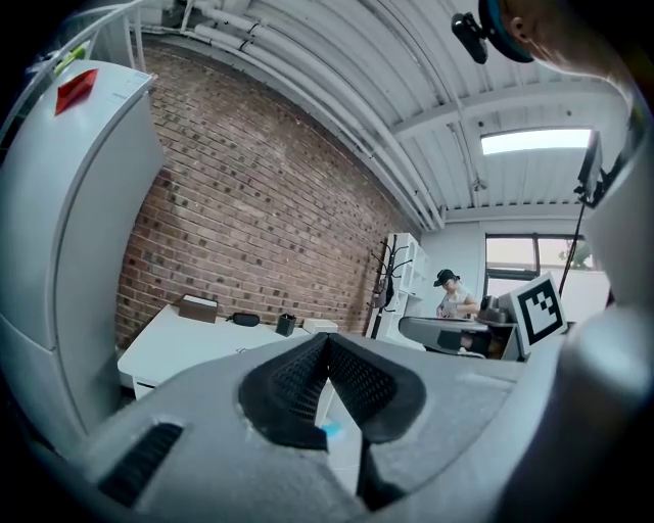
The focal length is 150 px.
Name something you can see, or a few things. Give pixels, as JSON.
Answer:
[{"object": "desk", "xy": [179, 342]}]

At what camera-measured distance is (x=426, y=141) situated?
4.583 ft

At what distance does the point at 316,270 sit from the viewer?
1.26 m

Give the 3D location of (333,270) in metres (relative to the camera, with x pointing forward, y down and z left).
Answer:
(1.377, 0.111, -0.057)

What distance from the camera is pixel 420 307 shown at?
2200mm

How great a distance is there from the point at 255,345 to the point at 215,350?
20.9 cm

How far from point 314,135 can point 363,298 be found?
5.680ft

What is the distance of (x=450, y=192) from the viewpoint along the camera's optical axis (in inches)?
80.23

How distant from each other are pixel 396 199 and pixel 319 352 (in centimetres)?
249.0

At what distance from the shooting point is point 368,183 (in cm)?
168.4

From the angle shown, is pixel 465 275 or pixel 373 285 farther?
pixel 465 275

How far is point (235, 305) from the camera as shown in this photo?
0.87 m

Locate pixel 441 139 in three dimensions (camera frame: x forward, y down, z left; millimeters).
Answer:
(1287, -1390, -1342)

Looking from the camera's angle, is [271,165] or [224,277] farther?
[271,165]

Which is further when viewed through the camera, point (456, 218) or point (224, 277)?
point (456, 218)

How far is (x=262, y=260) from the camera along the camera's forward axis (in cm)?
98.1

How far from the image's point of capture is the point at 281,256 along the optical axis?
1.07 metres

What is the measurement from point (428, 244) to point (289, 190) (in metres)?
2.65
